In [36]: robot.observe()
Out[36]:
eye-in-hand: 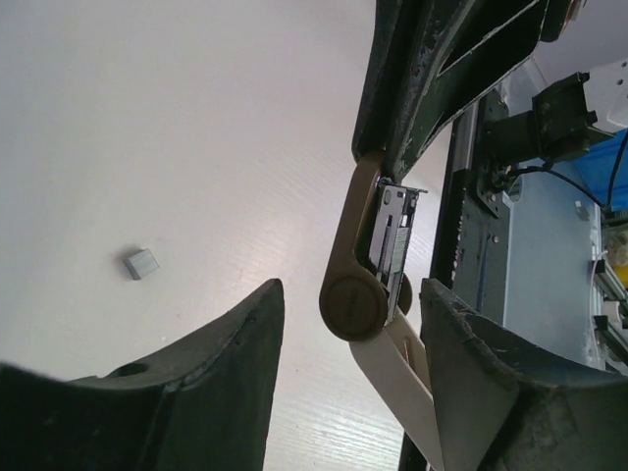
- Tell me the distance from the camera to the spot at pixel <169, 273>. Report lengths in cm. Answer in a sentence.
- As far as I can tell, the spot at pixel <169, 273> is 25.3 cm from the camera.
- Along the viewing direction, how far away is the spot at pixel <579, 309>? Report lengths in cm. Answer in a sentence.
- The z-distance from the camera to the spot at pixel <579, 309> is 72.1 cm.
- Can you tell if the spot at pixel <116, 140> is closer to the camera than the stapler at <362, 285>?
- no
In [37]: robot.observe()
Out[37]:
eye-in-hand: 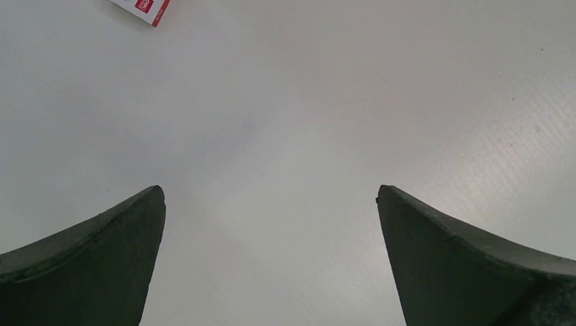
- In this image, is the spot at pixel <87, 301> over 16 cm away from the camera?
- no
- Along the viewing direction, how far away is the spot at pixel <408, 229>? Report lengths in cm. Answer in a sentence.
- The spot at pixel <408, 229> appears at a camera distance of 11.8 cm.
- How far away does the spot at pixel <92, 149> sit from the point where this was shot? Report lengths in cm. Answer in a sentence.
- The range from the camera to the spot at pixel <92, 149> is 26.5 cm.
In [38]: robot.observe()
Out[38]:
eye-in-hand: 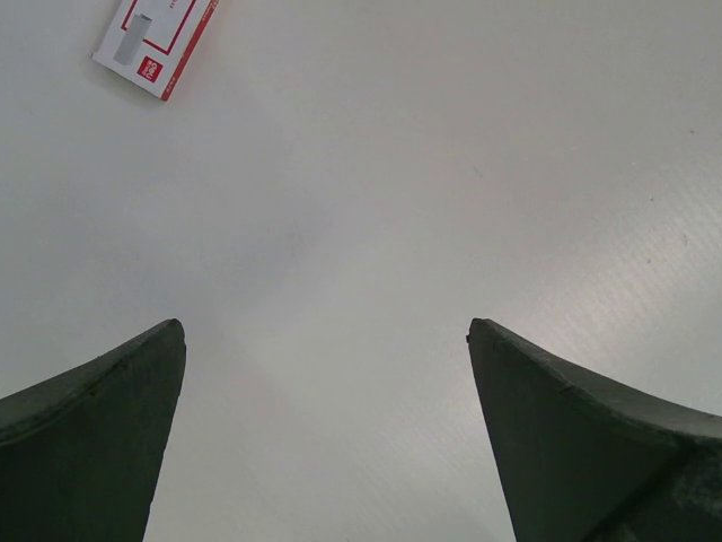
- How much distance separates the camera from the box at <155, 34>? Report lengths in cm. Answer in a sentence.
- The box at <155, 34> lies at roughly 23.5 cm from the camera.
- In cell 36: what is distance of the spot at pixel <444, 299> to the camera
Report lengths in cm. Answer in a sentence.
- The distance from the camera to the spot at pixel <444, 299> is 11.4 cm.
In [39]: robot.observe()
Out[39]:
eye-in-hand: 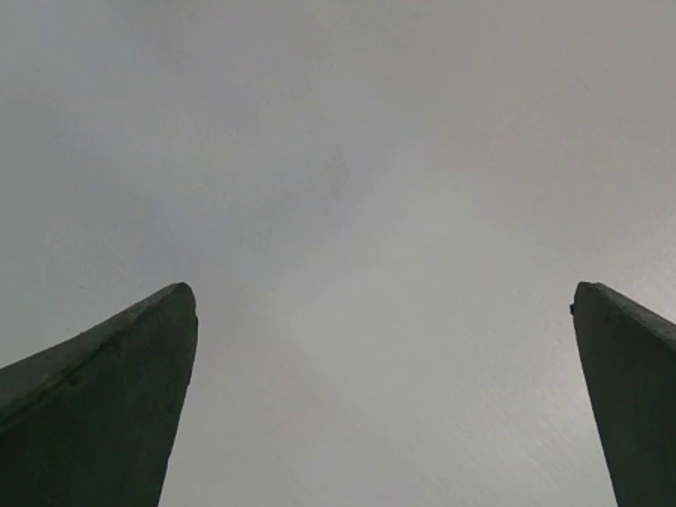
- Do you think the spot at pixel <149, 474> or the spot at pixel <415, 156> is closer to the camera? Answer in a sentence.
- Comparing the spot at pixel <149, 474> with the spot at pixel <415, 156>, the nearer to the camera is the spot at pixel <149, 474>.
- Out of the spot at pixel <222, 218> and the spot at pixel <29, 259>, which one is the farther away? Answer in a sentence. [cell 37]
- Between the spot at pixel <222, 218> and the spot at pixel <29, 259>, the object deeper in the scene is the spot at pixel <222, 218>.
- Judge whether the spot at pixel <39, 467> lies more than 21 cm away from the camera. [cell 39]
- no
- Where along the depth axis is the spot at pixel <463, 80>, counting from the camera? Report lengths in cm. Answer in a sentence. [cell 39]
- The depth of the spot at pixel <463, 80> is 24.3 cm.
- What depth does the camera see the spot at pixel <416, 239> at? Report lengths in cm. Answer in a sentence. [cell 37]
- The range from the camera to the spot at pixel <416, 239> is 11.3 cm.
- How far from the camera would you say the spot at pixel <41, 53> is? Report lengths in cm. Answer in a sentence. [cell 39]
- The spot at pixel <41, 53> is at a depth of 26.3 cm.
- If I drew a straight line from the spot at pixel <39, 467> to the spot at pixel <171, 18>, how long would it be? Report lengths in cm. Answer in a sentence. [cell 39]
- The direct distance between the spot at pixel <39, 467> and the spot at pixel <171, 18> works out to 20.6 cm.
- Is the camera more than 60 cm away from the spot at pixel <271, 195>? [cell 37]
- no
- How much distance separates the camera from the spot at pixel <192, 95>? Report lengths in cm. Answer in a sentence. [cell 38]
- The camera sees the spot at pixel <192, 95> at a depth of 24.8 cm.
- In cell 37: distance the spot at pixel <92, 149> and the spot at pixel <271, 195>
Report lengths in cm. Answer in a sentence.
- distance from the spot at pixel <92, 149> to the spot at pixel <271, 195> is roughly 13.7 cm
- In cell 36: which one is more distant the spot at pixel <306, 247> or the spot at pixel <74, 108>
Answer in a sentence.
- Of the spot at pixel <306, 247> and the spot at pixel <74, 108>, the one farther from the camera is the spot at pixel <306, 247>.
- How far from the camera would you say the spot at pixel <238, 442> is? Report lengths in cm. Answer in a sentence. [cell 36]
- The camera sees the spot at pixel <238, 442> at a depth of 8.8 cm.
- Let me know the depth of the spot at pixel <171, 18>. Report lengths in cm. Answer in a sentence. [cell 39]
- The range from the camera to the spot at pixel <171, 18> is 25.4 cm.
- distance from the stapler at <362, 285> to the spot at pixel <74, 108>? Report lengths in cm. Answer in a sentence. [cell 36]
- The 3D distance between the stapler at <362, 285> and the spot at pixel <74, 108> comes to 18.8 cm.
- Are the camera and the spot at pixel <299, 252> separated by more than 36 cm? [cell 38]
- no
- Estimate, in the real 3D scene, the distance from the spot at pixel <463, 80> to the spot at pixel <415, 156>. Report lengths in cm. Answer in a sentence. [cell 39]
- The distance from the spot at pixel <463, 80> to the spot at pixel <415, 156> is 3.5 cm.
